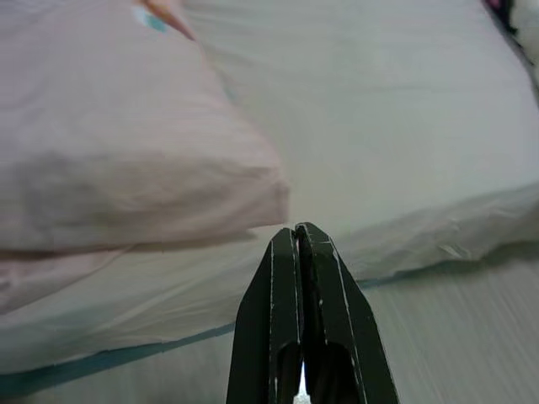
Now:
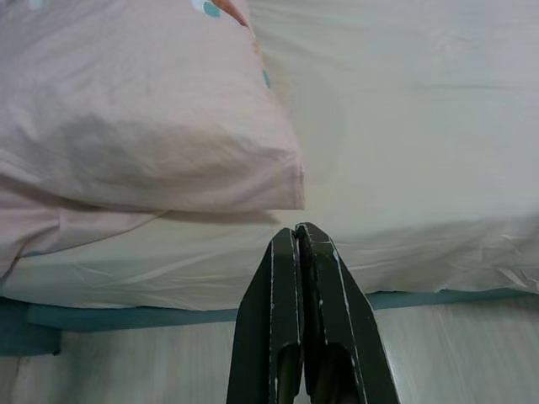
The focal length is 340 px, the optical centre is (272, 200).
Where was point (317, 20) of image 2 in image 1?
[254, 29]
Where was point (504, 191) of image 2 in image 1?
[444, 179]
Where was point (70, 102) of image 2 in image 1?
[20, 139]
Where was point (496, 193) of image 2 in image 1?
[439, 181]
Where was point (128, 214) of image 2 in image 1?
[93, 254]
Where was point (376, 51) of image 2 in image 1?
[316, 58]
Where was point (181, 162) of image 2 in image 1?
[160, 193]
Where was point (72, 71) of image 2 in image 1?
[12, 101]
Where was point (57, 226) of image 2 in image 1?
[7, 284]
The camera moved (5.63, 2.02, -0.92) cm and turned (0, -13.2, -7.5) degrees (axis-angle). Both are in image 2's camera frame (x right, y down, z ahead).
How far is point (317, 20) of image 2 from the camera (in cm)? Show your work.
Same point in image 1: (254, 29)
Lens distortion: small
Without the rotation = (254, 29) rotated by (0, 13.2, 7.5) degrees = (356, 29)
Shift in x = 356 − 317 = 39 px
Pixels from centre = 356 − 272 = 84 px
Depth = (focal length × move right − pixels from centre × move ahead) / shift = (340 × 5.63 − 84 × (-0.92)) / 39 = (1914.2 − (-77.28)) / 39 = 1991.48 / 39 = 51.1 cm
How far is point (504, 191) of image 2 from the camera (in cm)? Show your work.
Same point in image 1: (444, 179)
Lens distortion: small
Without the rotation = (444, 179) rotated by (0, 13.2, 7.5) degrees = (559, 208)
Shift in x = 559 − 504 = 55 px
Pixels from centre = 559 − 272 = 287 px
Depth = (focal length × move right − pixels from centre × move ahead) / shift = (340 × 5.63 − 287 × (-0.92)) / 55 = (1914.2 − (-264.04)) / 55 = 2178.24 / 55 = 39.6 cm
